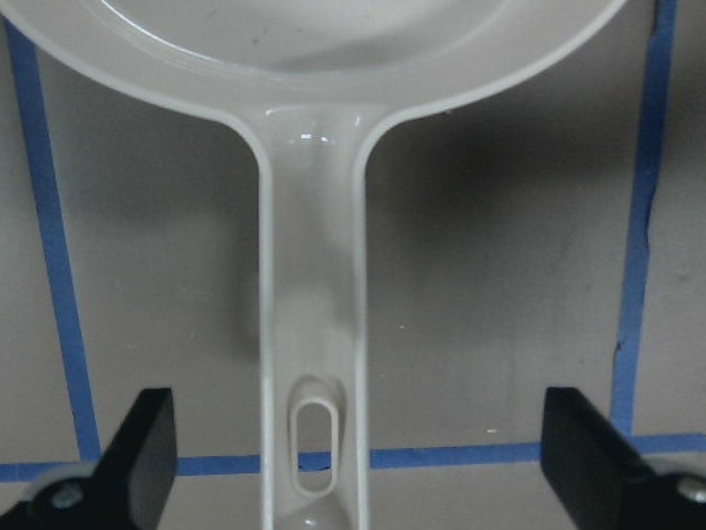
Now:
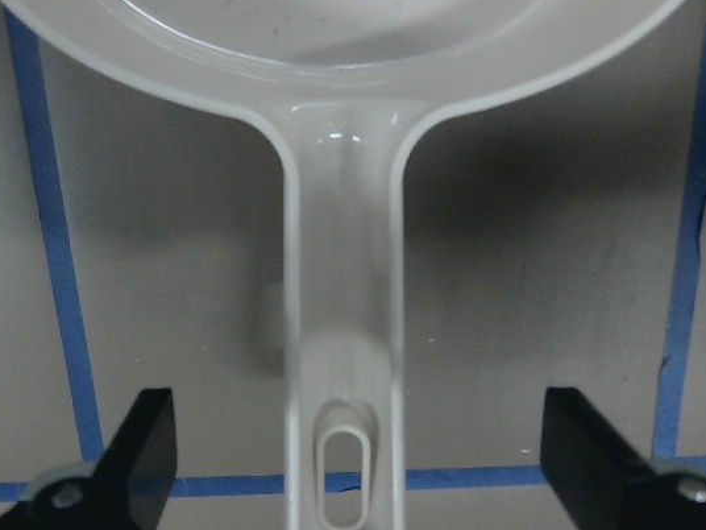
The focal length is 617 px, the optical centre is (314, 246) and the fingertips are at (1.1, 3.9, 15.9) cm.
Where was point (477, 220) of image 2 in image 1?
[442, 215]
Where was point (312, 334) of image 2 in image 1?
[285, 313]
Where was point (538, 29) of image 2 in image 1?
[493, 40]
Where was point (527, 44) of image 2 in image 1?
[483, 53]
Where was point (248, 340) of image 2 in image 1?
[231, 329]
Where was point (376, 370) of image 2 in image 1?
[343, 347]
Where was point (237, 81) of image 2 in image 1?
[218, 86]
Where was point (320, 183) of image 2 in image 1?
[292, 181]
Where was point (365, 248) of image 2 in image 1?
[334, 238]
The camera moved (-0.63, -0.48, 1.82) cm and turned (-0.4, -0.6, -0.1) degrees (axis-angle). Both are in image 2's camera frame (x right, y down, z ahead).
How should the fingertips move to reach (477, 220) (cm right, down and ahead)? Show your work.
Match in image 1: (442, 215)
Lens distortion: small
Without the rotation = (442, 215) rotated by (0.4, 0.6, 0.1) degrees = (449, 211)
Parallax in x = 449 − 477 = -28 px
Pixels from centre = 449 − 314 = 135 px
Depth = (focal length × move right − pixels from centre × move ahead) / parallax = (617 × (-0.63) − 135 × 1.82) / (-28) = (-388.71 − 245.7) / (-28) = -634.41 / (-28) = 22.7 cm
Right of the camera = (x − centre x) × depth / focal length = (477 − 314) × 22.7 / 617 = 6.0 cm
Down from the camera = (y − centre y) × depth / focal length = (220 − 246) × 22.7 / 617 = -1.0 cm
From the fingertips = (right, down, depth) − fingertips = (6.0, -1.0, 22.7) − (1.1, 3.9, 15.9) = (4.9, -4.9, 6.8) cm
Would closing now pinch that exact spot? no
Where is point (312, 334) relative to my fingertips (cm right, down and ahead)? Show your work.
Match in image 1: (285, 313)
Lens distortion: small
Without the rotation = (285, 313) rotated by (0.4, 0.6, 0.1) degrees = (291, 309)
Parallax in y = 309 − 334 = -25 px
Pixels from centre = 309 − 246 = 63 px
Depth = (focal length × move down − pixels from centre × move ahead) / parallax = (617 × (-0.48) − 63 × 1.82) / (-25) = (-296.16 − 114.66) / (-25) = -410.82 / (-25) = 16.4 cm
Right of the camera = (x − centre x) × depth / focal length = (312 − 314) × 16.4 / 617 = -0.1 cm
Down from the camera = (y − centre y) × depth / focal length = (334 − 246) × 16.4 / 617 = 2.3 cm
From the fingertips = (right, down, depth) − fingertips = (-0.1, 2.3, 16.4) − (1.1, 3.9, 15.9) = (-1.2, -1.6, 0.5) cm
Would closing now pinch that exact spot? maybe
